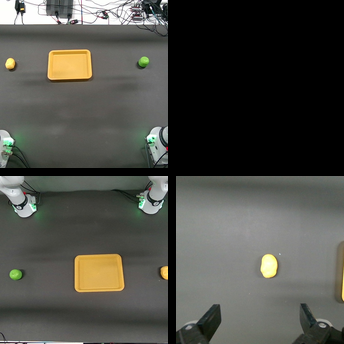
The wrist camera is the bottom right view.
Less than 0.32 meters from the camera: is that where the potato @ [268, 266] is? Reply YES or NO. NO
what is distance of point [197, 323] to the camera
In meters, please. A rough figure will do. approximately 0.12 meters
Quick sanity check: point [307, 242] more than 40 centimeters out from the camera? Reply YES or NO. YES
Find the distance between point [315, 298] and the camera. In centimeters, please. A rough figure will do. approximately 56 centimeters
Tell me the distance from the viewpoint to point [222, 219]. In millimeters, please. approximately 577 millimeters
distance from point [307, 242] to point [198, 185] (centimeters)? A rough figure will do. approximately 51 centimeters
